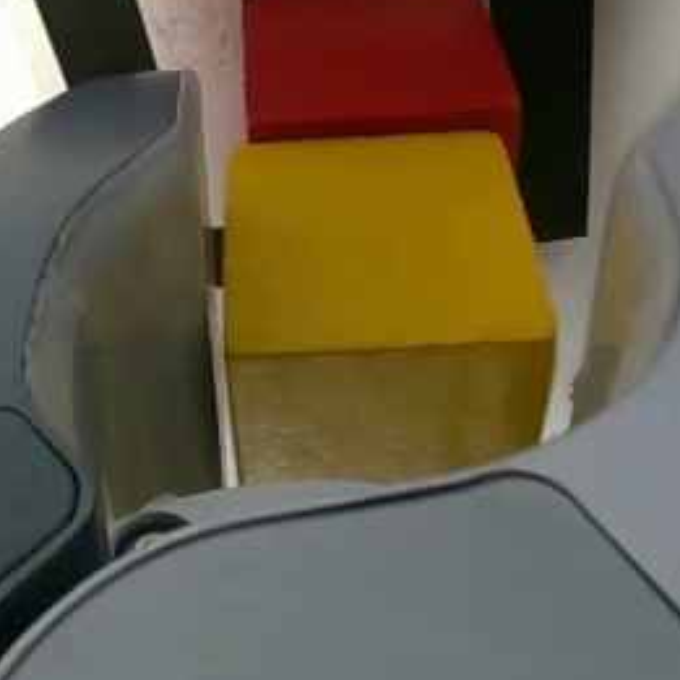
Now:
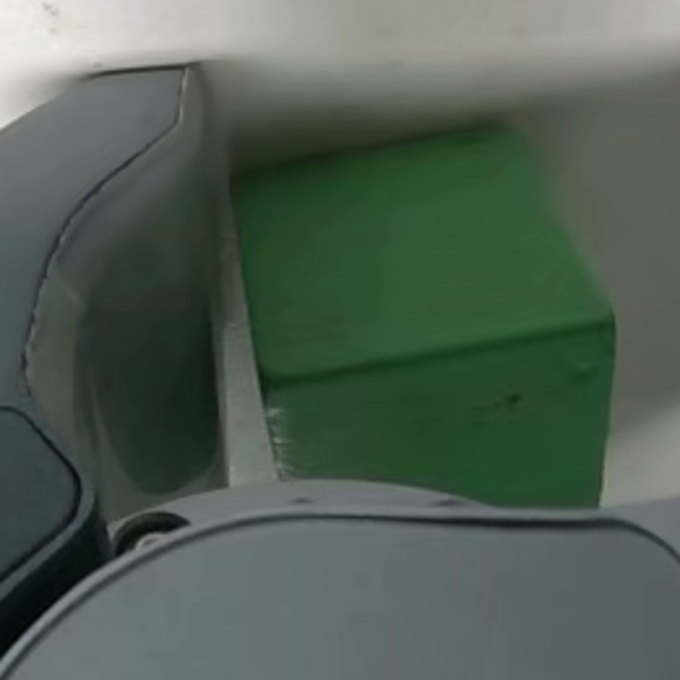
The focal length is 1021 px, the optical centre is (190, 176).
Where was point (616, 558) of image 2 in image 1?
on the gripper
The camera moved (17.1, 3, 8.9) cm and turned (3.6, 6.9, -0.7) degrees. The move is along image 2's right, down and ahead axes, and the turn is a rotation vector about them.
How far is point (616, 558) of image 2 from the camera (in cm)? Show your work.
Match in image 1: it moves with the camera, so can't triangulate
Estimated depth ≈ 5.6 cm
